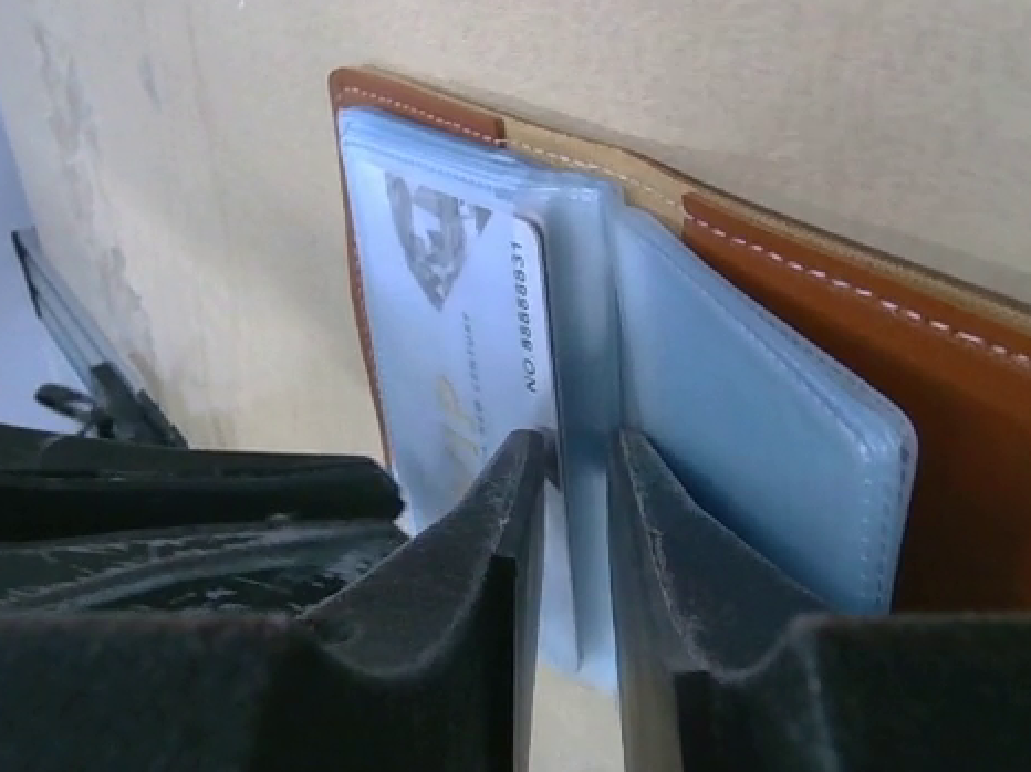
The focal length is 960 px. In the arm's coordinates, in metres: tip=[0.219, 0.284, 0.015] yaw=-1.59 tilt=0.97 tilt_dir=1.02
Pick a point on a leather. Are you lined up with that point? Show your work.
Leather: at (1027, 403)
Going straight down, the gripper lands at: (622, 425)
Offset right in the image ≈ 0.064 m
Offset up in the image ≈ 0.035 m
Image right, in the arm's axes = (cos(yaw), sin(yaw)) = (cos(-1.59), sin(-1.59)) = (-0.019, -1.000)
Image up, in the arm's axes = (-sin(yaw), cos(yaw)) = (1.000, -0.019)
Move = offset right · image right + offset up · image up = 0.064 · (-0.019, -1.000) + 0.035 · (1.000, -0.019) = (0.034, -0.065) m
New position = tip + move = (0.219, 0.284) + (0.034, -0.065) = (0.253, 0.219) m
Distance to move = √(0.034² + (-0.065)²) = 0.073 m
Lined up (within 0.02 m)? 0.073 ≥ 0.02, so no
